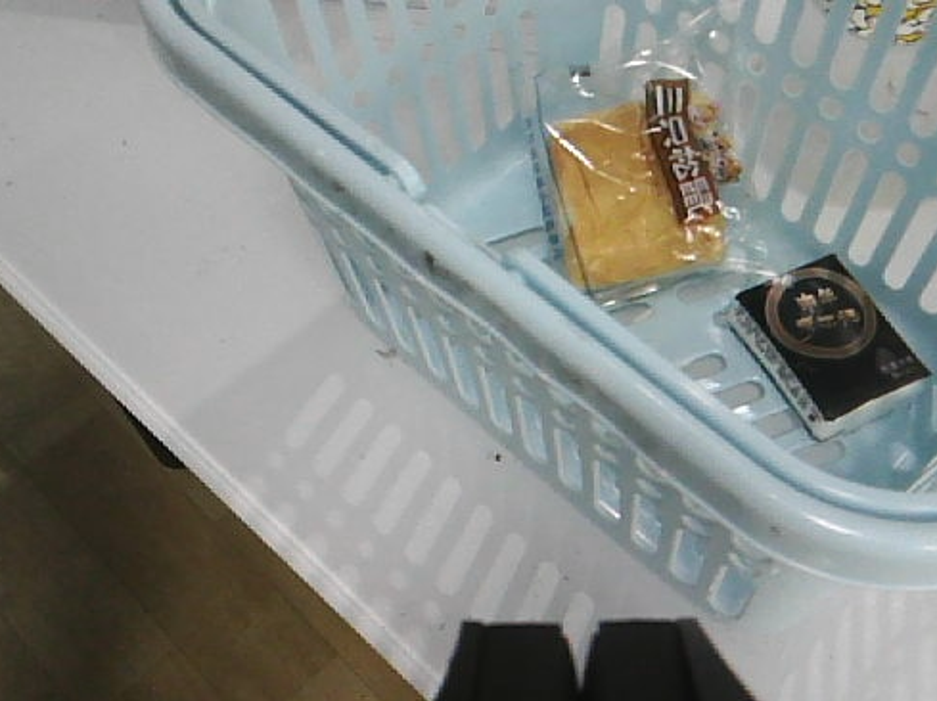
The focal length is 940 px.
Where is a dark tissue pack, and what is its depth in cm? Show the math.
Pixel: (809, 324)
Endpoints: (776, 278), (879, 414)
Span in pixels = sqrt((879 - 776)**2 + (414 - 278)**2) = 171 px
Physical span ~ 7.5 cm
Depth = focal length * physical span / span in pixels = 940 * 7.5 / 171 = 41.2 cm
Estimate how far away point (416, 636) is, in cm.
38.1
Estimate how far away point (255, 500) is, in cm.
40.8
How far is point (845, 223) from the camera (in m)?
0.422
